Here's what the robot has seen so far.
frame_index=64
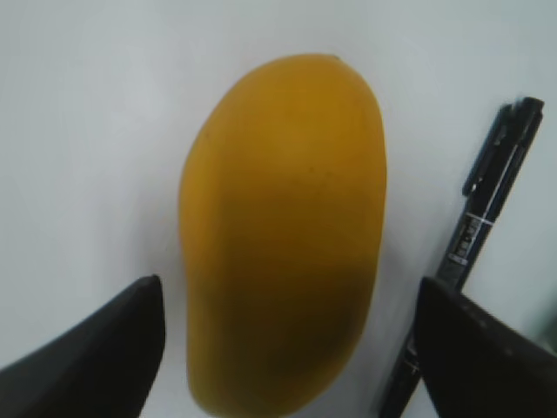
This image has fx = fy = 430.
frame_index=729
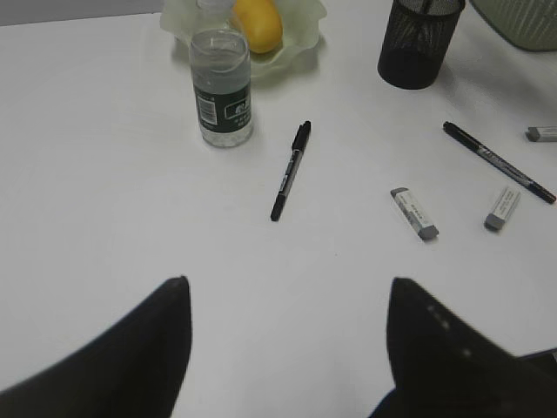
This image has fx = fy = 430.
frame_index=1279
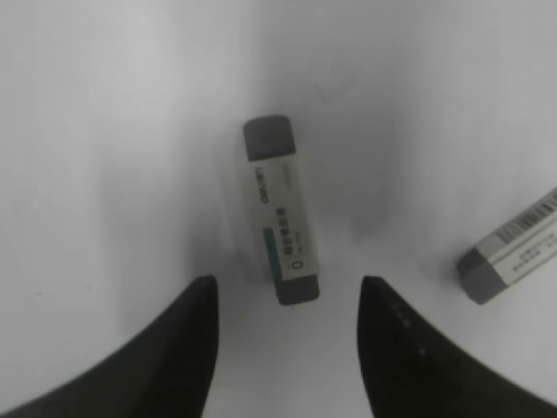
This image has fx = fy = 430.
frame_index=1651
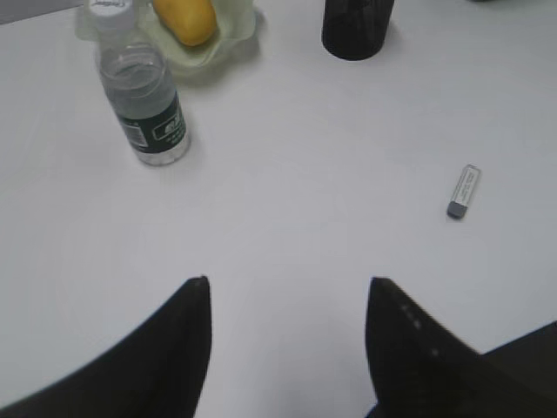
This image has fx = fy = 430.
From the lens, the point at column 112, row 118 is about 47 centimetres away.
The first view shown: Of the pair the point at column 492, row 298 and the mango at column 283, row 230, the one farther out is the point at column 492, row 298.
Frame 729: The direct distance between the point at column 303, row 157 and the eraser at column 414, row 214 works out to 13 centimetres.
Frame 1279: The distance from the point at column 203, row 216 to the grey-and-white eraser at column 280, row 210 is 3 centimetres.
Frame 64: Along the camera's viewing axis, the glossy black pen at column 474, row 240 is 16 centimetres out.
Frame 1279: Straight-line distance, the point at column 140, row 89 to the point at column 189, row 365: 8 centimetres.
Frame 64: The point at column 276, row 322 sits 11 centimetres from the camera.
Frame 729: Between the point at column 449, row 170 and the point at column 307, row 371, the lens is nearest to the point at column 307, row 371.
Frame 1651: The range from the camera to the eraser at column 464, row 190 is 41 centimetres.
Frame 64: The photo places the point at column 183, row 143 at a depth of 16 centimetres.
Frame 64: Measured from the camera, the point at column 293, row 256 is 11 centimetres away.
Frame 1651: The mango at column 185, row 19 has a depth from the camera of 49 centimetres.
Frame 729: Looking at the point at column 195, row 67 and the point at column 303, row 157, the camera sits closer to the point at column 195, row 67.
